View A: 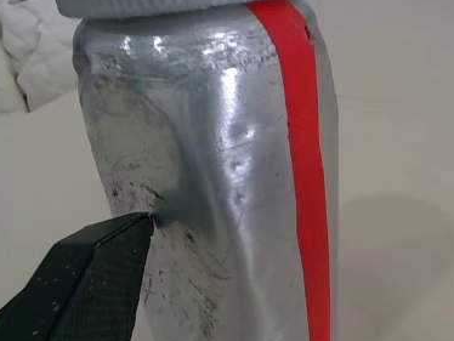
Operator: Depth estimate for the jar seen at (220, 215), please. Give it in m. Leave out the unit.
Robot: 0.095
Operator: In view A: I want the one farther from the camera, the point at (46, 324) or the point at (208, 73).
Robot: point at (208, 73)
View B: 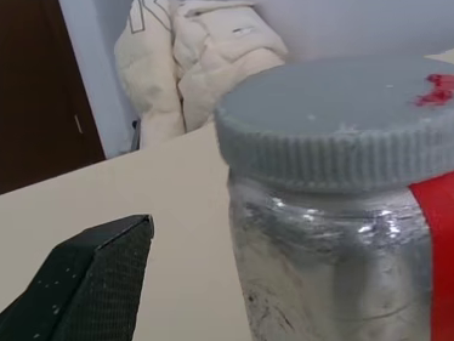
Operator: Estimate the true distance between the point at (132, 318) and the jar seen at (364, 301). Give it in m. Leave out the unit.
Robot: 0.042
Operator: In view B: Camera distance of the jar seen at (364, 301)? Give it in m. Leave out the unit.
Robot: 0.071
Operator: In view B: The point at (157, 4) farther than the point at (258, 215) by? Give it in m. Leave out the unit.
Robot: 0.973
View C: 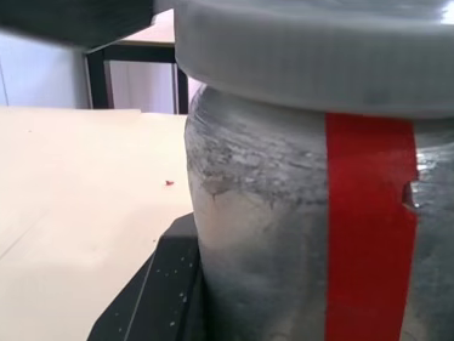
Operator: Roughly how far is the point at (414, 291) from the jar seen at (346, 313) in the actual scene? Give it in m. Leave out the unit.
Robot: 0.009
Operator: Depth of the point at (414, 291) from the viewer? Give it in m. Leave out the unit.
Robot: 0.057
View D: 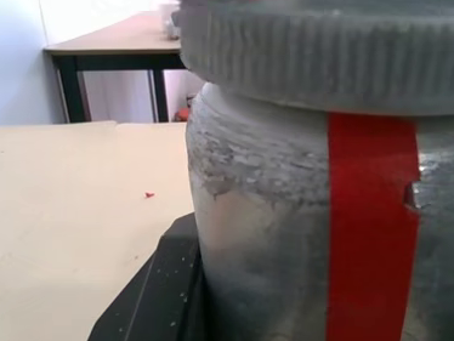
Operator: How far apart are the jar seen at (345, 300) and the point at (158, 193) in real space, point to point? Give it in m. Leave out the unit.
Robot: 0.417
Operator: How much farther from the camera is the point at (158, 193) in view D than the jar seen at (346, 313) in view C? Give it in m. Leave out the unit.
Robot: 0.408
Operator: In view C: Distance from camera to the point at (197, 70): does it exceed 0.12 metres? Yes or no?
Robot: no
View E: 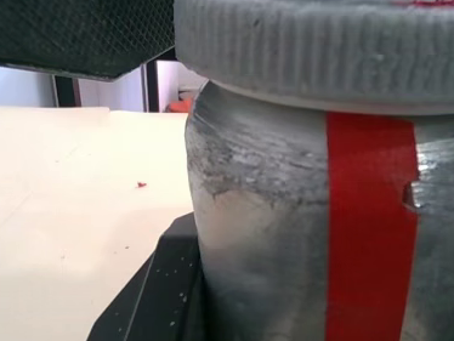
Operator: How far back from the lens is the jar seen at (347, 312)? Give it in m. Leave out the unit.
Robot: 0.059
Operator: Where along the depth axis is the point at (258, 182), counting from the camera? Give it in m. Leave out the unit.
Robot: 0.058
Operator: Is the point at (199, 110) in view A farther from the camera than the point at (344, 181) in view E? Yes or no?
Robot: yes
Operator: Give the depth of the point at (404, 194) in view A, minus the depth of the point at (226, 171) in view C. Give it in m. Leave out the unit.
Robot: 0.133
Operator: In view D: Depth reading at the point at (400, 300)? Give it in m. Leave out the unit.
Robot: 0.057
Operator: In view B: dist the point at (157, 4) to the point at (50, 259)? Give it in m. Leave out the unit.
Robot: 1.047
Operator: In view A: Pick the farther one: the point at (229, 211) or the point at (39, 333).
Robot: point at (229, 211)
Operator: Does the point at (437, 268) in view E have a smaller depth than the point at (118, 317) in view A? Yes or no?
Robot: yes
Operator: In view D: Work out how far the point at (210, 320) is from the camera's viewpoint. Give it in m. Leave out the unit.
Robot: 0.074
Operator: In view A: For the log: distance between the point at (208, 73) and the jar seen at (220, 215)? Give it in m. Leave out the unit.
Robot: 0.028
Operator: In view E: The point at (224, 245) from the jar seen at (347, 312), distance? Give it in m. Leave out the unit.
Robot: 0.018
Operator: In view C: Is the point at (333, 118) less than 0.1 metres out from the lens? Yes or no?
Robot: yes
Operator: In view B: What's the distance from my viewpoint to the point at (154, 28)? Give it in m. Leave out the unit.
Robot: 1.031
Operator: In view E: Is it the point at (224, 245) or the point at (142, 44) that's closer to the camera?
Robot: point at (224, 245)
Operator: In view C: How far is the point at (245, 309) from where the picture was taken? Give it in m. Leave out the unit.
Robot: 0.065
